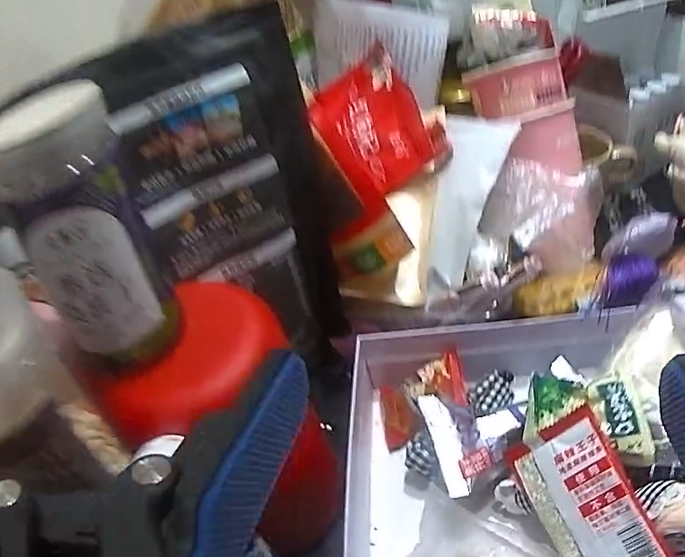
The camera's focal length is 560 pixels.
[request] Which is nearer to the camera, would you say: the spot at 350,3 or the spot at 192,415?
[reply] spot at 192,415
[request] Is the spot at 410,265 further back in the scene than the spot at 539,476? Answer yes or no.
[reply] yes
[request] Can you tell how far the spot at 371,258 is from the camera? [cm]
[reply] 37.0
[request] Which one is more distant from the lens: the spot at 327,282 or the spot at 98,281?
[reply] spot at 327,282
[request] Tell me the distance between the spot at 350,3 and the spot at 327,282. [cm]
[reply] 27.2
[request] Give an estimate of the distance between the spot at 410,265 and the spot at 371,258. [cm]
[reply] 4.5
